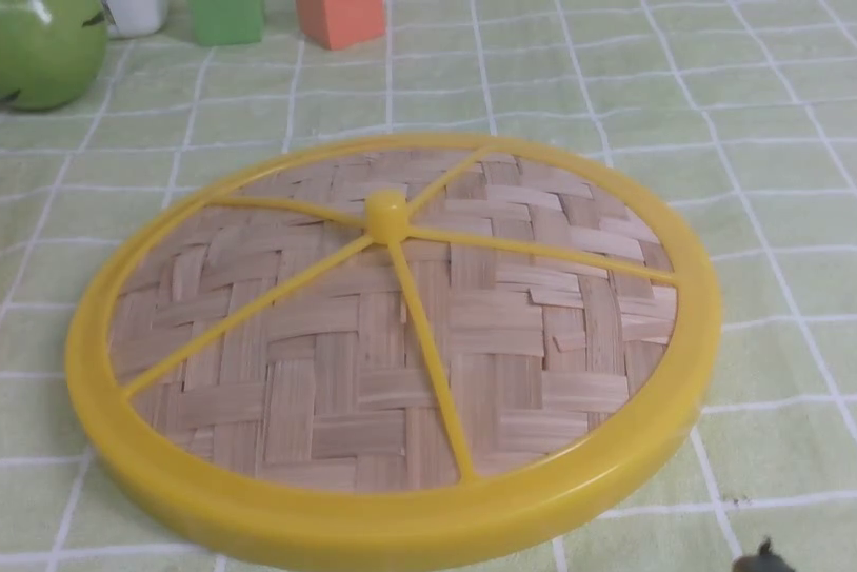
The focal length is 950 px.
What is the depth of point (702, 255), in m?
0.340
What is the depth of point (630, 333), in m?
0.302
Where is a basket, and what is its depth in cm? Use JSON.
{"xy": [390, 351], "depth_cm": 29.3}
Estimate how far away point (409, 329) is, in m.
0.298
